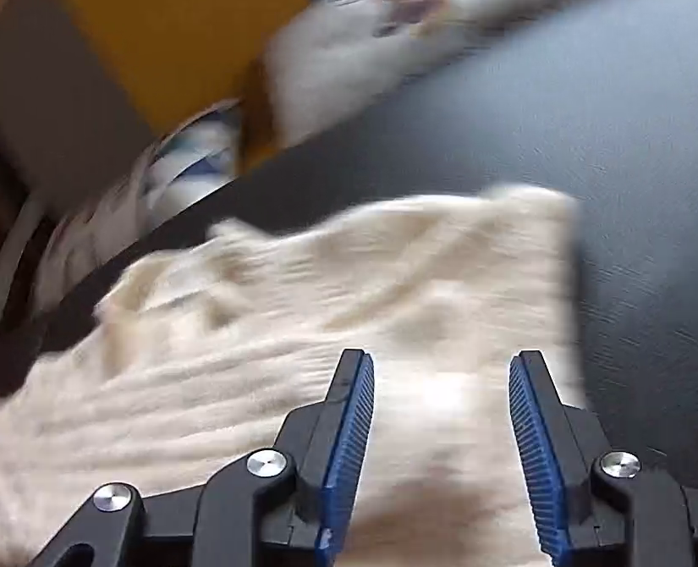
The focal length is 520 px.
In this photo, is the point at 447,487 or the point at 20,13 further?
the point at 20,13

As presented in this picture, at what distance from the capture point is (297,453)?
0.285 ft

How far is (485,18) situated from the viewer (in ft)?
1.721

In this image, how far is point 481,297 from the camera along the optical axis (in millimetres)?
168

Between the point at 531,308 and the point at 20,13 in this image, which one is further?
the point at 20,13

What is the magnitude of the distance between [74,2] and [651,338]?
101.2 cm

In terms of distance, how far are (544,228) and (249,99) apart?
2.636ft

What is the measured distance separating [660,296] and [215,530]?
15.6cm

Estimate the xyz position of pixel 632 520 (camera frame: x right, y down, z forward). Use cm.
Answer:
(3.8, 3.5, 6.0)

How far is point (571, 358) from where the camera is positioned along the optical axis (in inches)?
6.52

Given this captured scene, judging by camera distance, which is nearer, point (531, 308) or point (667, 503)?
point (667, 503)

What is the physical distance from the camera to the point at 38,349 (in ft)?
1.471

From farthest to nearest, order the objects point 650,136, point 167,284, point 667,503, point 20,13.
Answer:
1. point 20,13
2. point 167,284
3. point 650,136
4. point 667,503

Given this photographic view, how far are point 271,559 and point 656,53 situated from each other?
0.262m

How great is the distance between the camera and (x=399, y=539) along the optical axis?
0.144 meters

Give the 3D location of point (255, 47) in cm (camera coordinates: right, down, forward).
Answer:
(-16.9, -39.2, 81.4)

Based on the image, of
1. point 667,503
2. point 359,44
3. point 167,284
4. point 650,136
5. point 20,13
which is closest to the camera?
point 667,503

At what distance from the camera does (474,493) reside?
0.444ft

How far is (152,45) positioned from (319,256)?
78.4cm

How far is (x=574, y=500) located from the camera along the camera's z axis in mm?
69

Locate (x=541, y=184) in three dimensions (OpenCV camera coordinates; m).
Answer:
(0.082, -0.042, 0.211)

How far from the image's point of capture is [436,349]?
16.8 cm
